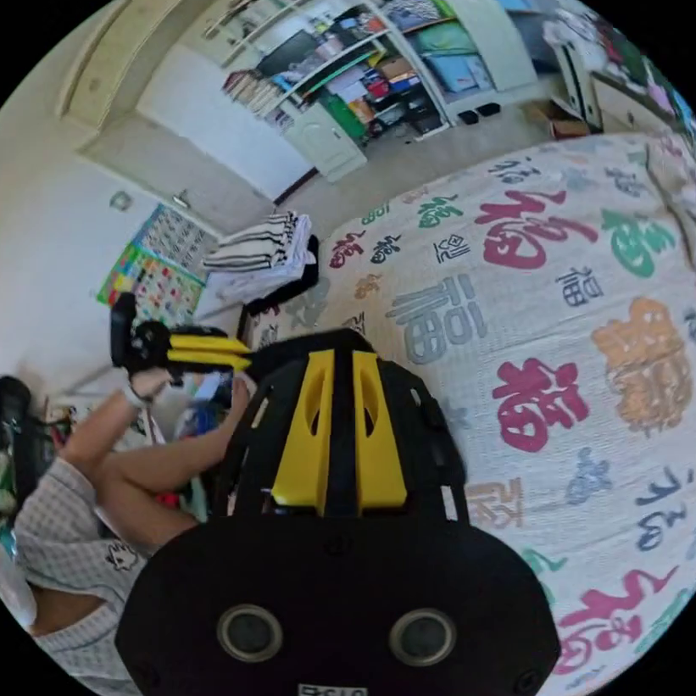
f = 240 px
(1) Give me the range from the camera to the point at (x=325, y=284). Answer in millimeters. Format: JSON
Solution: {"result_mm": 568}
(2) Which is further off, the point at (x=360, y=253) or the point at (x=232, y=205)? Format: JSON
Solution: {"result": "point at (x=232, y=205)"}
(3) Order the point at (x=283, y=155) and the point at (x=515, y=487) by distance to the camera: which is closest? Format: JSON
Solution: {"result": "point at (x=515, y=487)"}
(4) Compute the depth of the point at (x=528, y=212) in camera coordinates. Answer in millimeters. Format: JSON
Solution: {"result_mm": 312}
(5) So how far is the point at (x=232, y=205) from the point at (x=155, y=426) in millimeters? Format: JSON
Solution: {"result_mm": 1976}
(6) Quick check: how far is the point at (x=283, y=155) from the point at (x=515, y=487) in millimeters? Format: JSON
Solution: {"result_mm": 2748}
